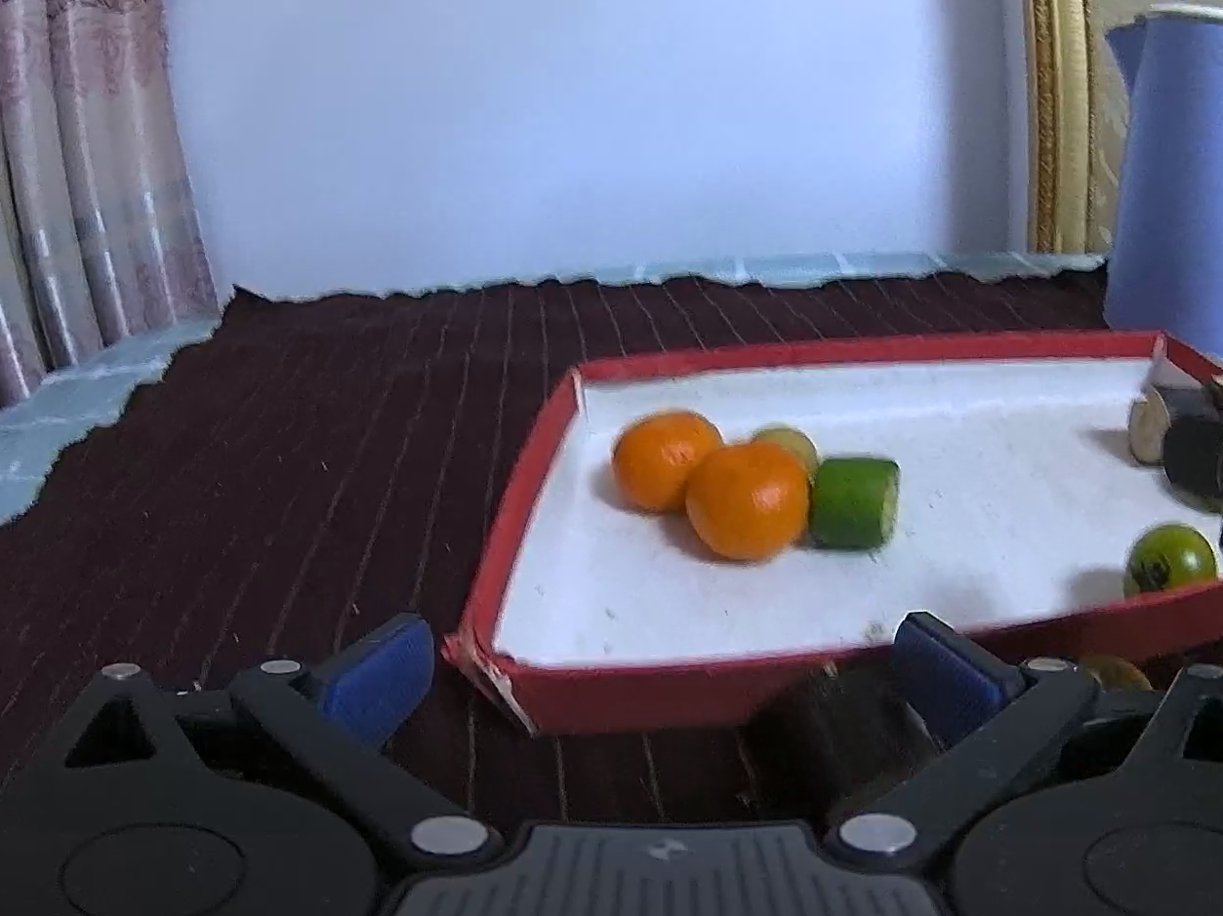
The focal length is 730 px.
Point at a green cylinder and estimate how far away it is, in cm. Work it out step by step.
Pixel: (852, 501)
Edges: (850, 551), (857, 457)
Size in pixels = sqrt((857 - 850)^2 + (551 - 457)^2) = 94 px
Actual size ≈ 3.2 cm
Distance = focal length * actual size / size in pixels = 730 * 3.2 / 94 = 24.9 cm
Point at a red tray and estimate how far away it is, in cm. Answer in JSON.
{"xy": [516, 519], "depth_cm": 23.5}
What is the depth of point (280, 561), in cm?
26.8
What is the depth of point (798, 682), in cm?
16.5
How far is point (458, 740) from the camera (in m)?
0.186
